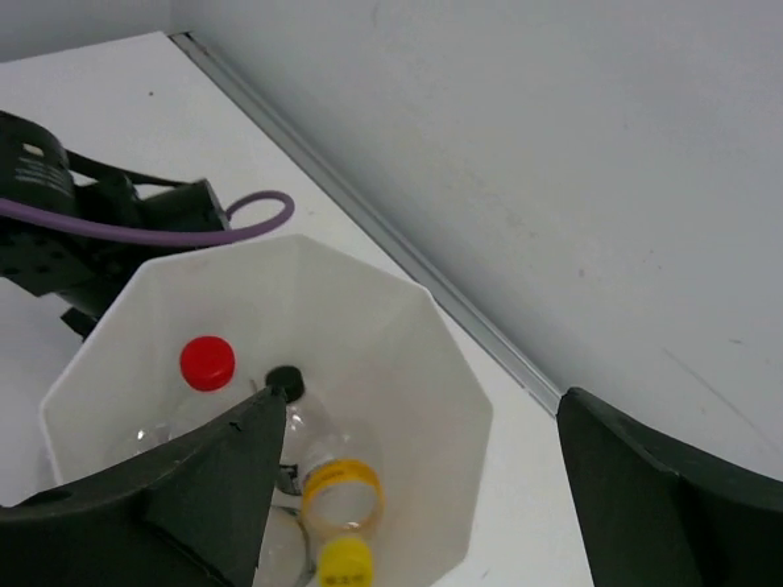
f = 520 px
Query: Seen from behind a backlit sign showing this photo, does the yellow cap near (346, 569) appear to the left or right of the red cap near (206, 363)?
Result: left
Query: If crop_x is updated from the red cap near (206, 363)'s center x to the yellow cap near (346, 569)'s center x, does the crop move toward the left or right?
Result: right
